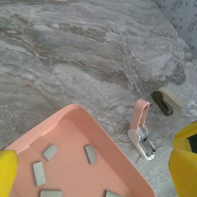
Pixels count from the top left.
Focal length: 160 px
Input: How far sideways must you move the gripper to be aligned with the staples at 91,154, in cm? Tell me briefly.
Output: Laterally, the staples at 91,154 lies away from the gripper tips by 0.2 centimetres left.
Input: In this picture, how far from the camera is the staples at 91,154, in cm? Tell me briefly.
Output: The staples at 91,154 lies at roughly 24.3 centimetres from the camera.
